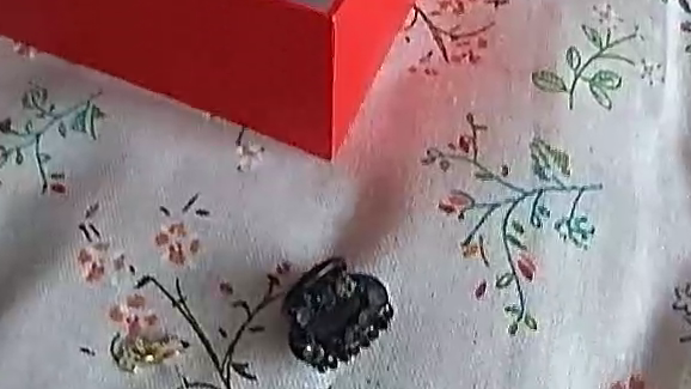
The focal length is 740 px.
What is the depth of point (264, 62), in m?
0.163
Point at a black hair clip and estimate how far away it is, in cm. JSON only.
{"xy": [337, 311], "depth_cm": 15.3}
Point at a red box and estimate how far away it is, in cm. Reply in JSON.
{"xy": [283, 68], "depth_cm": 16.2}
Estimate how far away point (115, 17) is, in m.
0.175
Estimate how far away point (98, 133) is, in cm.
19.2
